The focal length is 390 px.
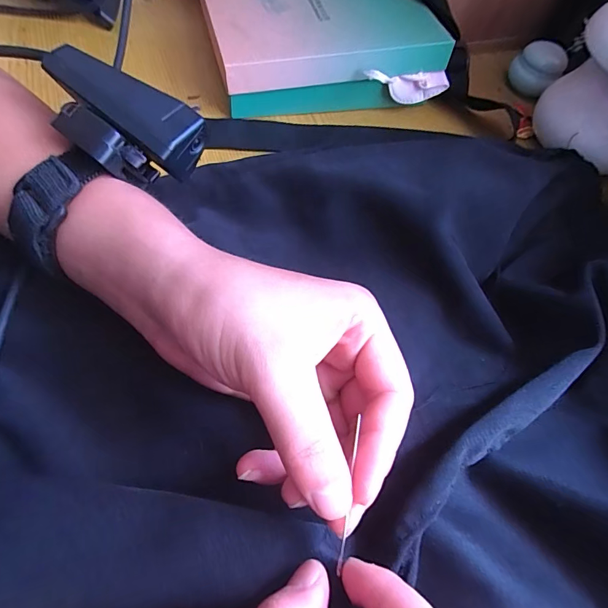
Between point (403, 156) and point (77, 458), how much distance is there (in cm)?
25.8

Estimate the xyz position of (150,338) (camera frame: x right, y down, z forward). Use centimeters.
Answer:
(-7.0, 1.6, 18.0)

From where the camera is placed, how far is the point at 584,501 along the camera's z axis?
0.580 ft

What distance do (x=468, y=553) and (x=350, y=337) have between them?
11.0 cm

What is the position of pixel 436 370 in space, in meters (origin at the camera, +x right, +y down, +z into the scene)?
(0.077, 0.039, 0.230)

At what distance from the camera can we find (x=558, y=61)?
0.34m

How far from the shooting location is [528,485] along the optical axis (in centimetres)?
18.6

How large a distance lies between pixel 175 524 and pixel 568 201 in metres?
0.31

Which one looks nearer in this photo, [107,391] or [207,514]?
[207,514]

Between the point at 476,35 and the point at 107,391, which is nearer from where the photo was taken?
the point at 107,391

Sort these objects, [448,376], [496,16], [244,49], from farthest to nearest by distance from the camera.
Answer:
[496,16] → [244,49] → [448,376]

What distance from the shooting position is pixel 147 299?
0.532ft

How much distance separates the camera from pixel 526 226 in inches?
10.45

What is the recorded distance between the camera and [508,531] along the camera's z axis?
189mm

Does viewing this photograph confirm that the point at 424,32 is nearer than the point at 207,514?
No

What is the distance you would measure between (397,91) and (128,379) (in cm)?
28.4

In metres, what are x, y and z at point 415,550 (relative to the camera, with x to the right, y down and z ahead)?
(0.042, 0.093, 0.148)

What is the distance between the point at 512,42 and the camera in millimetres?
378

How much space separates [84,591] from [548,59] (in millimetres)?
478

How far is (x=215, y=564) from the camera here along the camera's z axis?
15.1 centimetres

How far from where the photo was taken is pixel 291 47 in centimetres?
27.7

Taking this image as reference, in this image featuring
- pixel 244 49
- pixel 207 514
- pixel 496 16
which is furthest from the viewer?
pixel 496 16

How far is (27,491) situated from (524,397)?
0.23 meters
